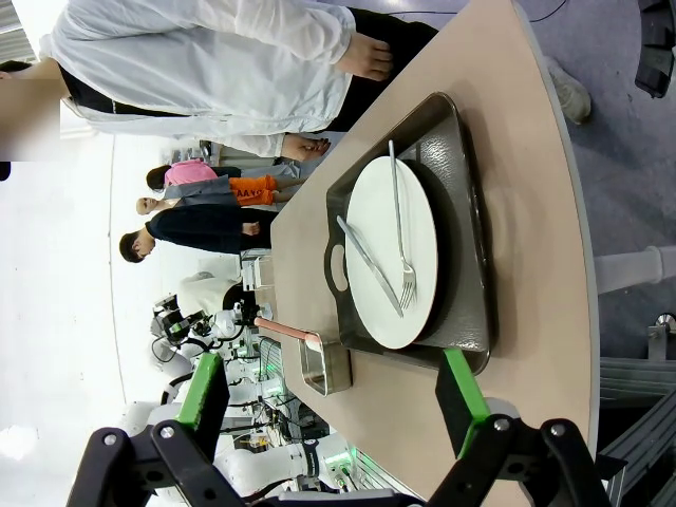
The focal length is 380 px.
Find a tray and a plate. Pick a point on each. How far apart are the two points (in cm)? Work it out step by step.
Tray: pixel (430, 137), depth: about 42.6 cm
Plate: pixel (372, 219), depth: about 55.3 cm
Offset in the image plane: about 10.3 cm
Depth offset = 55.3 - 42.6 = 12.7 cm
Total distance = sqrt(offset in the image plane^2 + depth offset^2) = sqrt(10.3^2 + 12.7^2) = 16.4 cm
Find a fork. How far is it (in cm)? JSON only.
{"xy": [409, 274], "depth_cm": 46.9}
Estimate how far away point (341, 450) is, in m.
1.112
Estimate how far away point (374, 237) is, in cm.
55.5
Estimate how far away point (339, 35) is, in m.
0.579
